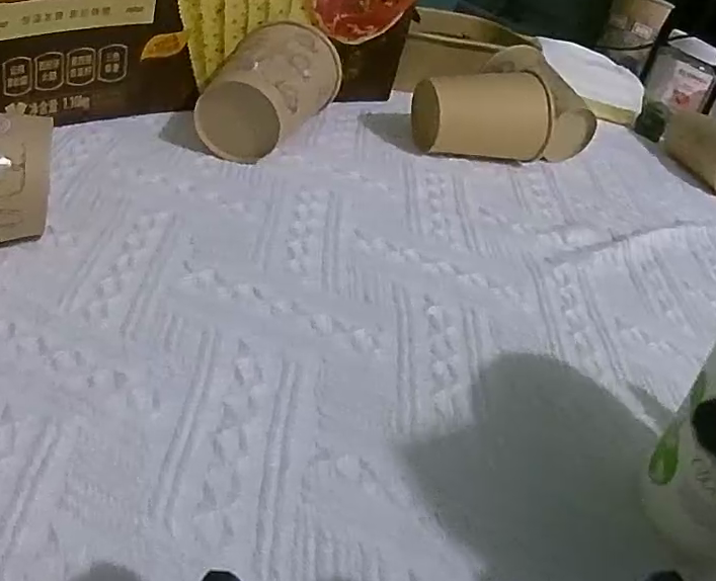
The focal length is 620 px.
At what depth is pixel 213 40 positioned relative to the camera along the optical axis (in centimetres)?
39.8

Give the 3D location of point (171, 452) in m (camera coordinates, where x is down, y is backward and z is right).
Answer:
(0.051, -0.195, -0.063)

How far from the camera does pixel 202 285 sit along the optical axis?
26.8cm

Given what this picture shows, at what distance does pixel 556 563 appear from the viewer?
18.7 cm

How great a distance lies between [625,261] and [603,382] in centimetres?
12.9

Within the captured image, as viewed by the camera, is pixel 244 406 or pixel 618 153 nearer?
pixel 244 406

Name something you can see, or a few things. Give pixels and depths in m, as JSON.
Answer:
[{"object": "white cloth", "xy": [295, 352], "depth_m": 0.245}]

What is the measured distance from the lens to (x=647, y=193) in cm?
48.1

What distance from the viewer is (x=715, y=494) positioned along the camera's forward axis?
0.573 ft

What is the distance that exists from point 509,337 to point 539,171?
21.6 cm

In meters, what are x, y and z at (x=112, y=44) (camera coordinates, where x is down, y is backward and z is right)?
(-0.165, -0.361, -0.160)

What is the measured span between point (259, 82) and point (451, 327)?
0.582 feet

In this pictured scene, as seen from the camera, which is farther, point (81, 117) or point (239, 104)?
point (81, 117)

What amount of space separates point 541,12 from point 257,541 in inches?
55.55

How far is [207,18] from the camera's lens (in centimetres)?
38.5

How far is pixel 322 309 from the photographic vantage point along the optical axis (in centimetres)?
27.0

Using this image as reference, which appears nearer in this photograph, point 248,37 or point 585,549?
point 585,549

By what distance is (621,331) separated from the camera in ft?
1.008
